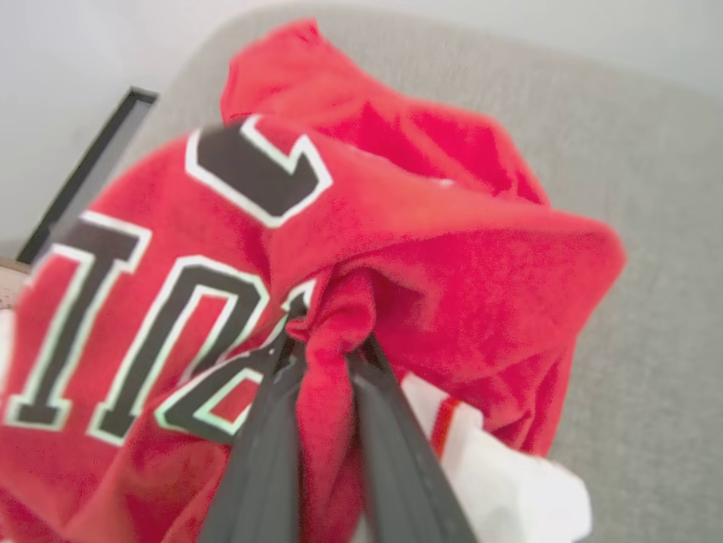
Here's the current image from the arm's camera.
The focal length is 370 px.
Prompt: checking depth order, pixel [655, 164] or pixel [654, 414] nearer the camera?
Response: pixel [654, 414]

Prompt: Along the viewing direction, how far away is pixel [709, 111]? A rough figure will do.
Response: around 20 cm

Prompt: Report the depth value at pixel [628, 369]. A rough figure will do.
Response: around 16 cm

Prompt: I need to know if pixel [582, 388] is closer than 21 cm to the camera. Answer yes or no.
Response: yes

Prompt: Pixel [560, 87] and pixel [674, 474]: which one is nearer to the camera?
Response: pixel [674, 474]

